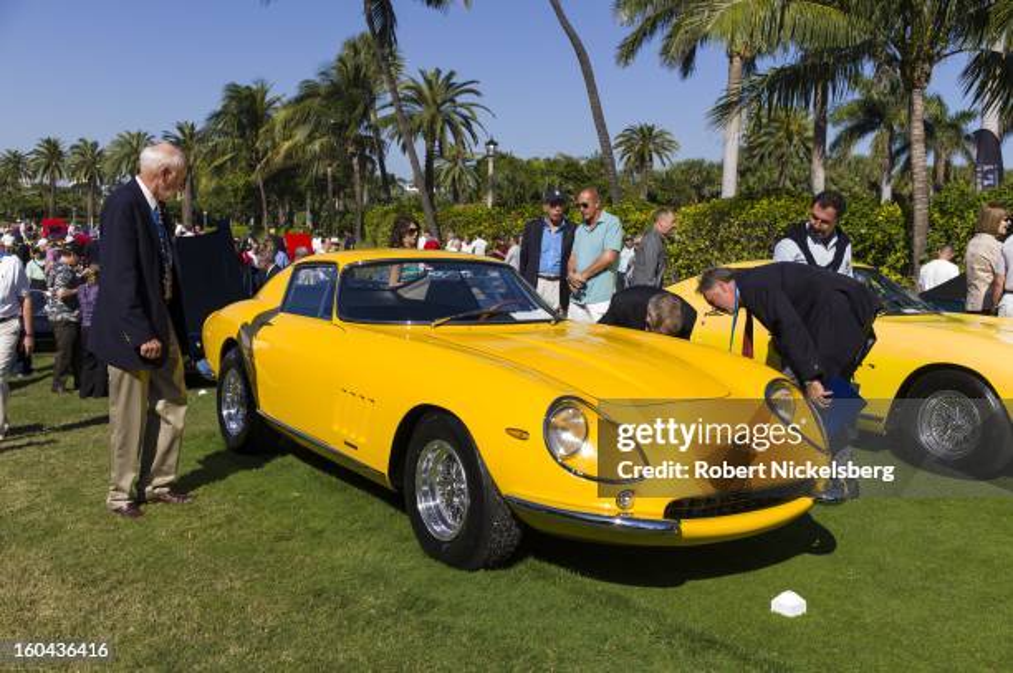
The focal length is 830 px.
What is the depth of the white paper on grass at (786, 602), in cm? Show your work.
Edge pixels: (769, 605), (807, 605)
Real span ≈ 15.7 cm
Apparent span = 807 − 769 = 38 px
Depth = focal length × real span ÷ apparent span = 830 × 15.7 ÷ 38 = 342.9 cm
